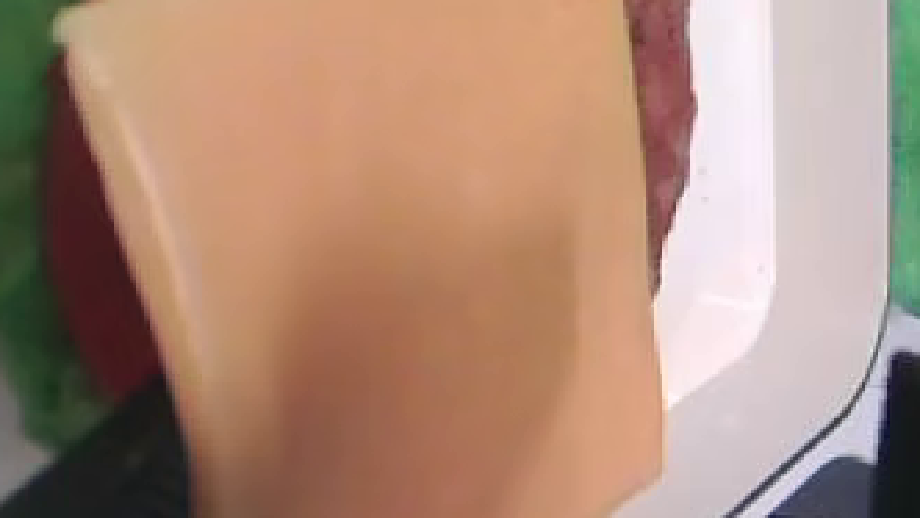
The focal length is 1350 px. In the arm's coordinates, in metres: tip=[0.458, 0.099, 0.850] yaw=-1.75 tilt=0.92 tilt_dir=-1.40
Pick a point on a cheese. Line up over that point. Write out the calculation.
Cheese: pixel (364, 123)
Going straight down, the gripper lands at: (452, 375)
Offset right in the picture ≈ -0.011 m
Offset up in the picture ≈ 0.025 m
Picture right, in the arm's axes = (cos(yaw), sin(yaw)) = (cos(-1.75), sin(-1.75)) = (-0.178, -0.984)
Picture up, in the arm's axes = (-sin(yaw), cos(yaw)) = (0.984, -0.178)
Move = offset right * picture right + offset up * picture up = -0.011 * (-0.178, -0.984) + 0.025 * (0.984, -0.178) = (0.027, 0.006) m
New position = tip + move = (0.458, 0.099) + (0.027, 0.006) = (0.485, 0.105) m
Length of the move = sqrt(0.027^2 + 0.006^2) = 0.028 m
Lined up before the move (within 0.02 m)? 0.028 >= 0.02, so no
